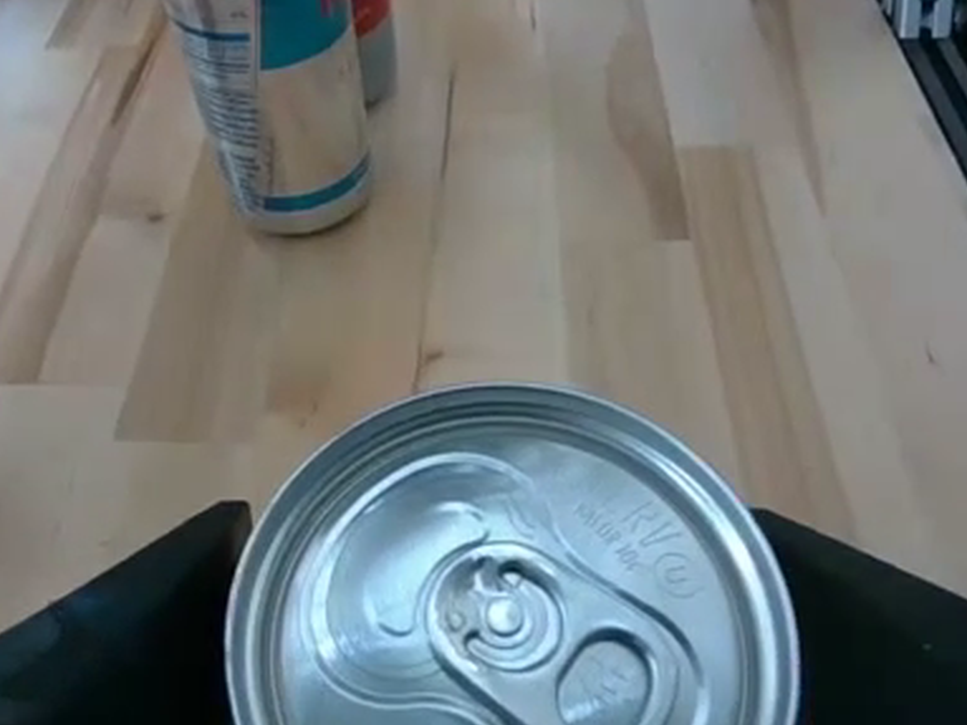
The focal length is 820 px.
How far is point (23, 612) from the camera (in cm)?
21.0
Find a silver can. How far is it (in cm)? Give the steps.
Pixel: (516, 640)
Edge pixels: (231, 615), (791, 615)
Span in pixels = 791 - 231 = 560 px
Actual span ≈ 5.4 cm
Depth = focal length · actual span / span in pixels = 820 · 5.4 / 560 = 7.9 cm
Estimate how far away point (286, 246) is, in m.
0.281
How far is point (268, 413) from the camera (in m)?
0.241
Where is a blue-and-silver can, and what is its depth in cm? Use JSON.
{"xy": [256, 3], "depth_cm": 21.3}
